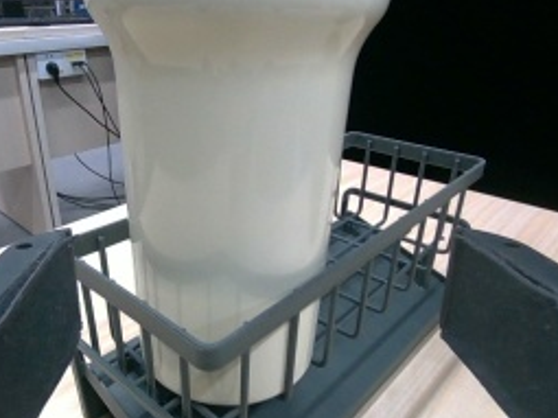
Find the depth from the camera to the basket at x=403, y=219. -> About 8.7in
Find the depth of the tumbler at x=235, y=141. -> About 5.5in
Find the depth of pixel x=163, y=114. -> About 5.5in
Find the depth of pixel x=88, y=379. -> About 8.2in
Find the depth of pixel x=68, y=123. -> About 62.3in
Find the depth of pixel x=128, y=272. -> About 14.2in
